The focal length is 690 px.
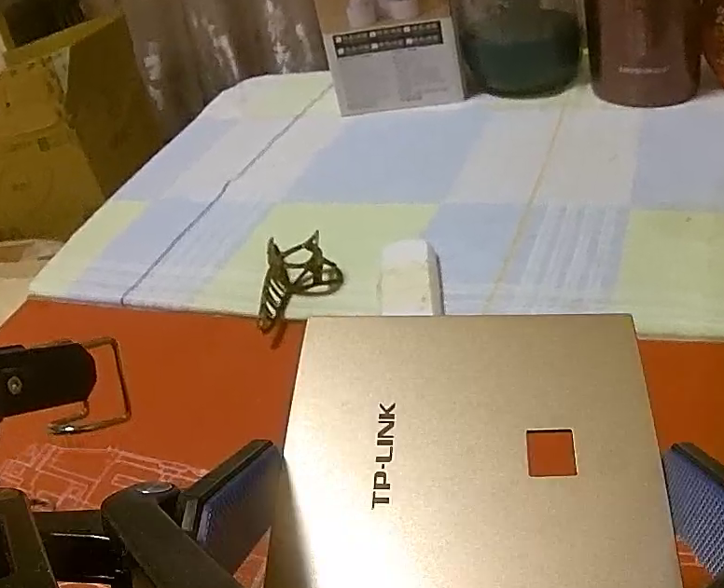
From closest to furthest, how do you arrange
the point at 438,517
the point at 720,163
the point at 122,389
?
the point at 438,517
the point at 122,389
the point at 720,163

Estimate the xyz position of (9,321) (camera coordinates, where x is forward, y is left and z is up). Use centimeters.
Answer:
(56.7, 31.5, -2.5)

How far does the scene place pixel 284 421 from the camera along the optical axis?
1.304 ft

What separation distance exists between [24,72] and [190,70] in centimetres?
74.1

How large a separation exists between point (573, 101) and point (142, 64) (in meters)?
1.57

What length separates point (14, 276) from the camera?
1204mm

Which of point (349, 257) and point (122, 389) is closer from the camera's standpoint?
point (122, 389)

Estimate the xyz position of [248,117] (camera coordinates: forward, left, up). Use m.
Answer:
(0.777, 0.133, 0.199)

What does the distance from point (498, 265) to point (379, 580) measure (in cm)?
35.9

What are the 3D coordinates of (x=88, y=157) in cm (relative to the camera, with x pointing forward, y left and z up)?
(123.1, 52.0, 25.0)

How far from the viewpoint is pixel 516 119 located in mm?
630

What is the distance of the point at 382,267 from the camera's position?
465 millimetres

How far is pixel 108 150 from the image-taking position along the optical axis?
1.29 meters

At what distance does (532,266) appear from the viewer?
17.84 inches

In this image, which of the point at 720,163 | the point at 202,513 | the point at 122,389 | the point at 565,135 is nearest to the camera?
the point at 202,513

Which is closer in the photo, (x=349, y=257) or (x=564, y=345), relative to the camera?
(x=564, y=345)

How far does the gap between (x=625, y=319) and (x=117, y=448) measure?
0.34m

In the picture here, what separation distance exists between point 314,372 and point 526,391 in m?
0.05

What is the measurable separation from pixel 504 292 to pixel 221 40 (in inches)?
61.86

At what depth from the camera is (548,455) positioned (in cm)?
13.6

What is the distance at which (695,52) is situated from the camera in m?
0.57

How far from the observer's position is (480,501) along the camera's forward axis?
130mm
